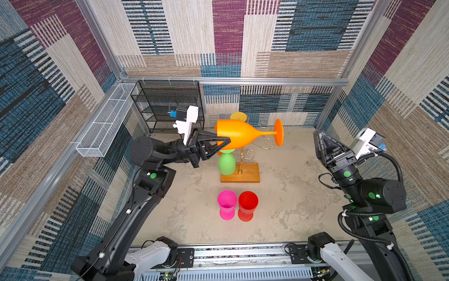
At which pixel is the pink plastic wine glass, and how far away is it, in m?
(227, 199), 0.816 m
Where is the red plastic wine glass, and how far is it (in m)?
(248, 200), 0.780 m
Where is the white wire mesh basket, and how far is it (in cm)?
(96, 142), 71.3 cm
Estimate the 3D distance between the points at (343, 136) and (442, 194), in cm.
50.8
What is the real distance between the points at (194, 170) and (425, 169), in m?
0.956
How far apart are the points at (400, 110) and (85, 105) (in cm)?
123.6
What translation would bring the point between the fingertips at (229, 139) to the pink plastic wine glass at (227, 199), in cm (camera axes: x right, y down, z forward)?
-0.4, 26.3, 36.6
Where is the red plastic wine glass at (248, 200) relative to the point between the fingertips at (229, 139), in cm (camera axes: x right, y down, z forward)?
8.9, 25.7, 32.9
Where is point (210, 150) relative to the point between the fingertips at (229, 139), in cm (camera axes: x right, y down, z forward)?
-5.0, 2.9, 1.6
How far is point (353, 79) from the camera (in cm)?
91.8
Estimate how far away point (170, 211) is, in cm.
87.6
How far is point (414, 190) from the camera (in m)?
0.633
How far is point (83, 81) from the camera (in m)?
0.716
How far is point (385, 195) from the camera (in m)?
0.371
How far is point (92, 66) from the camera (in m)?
0.764
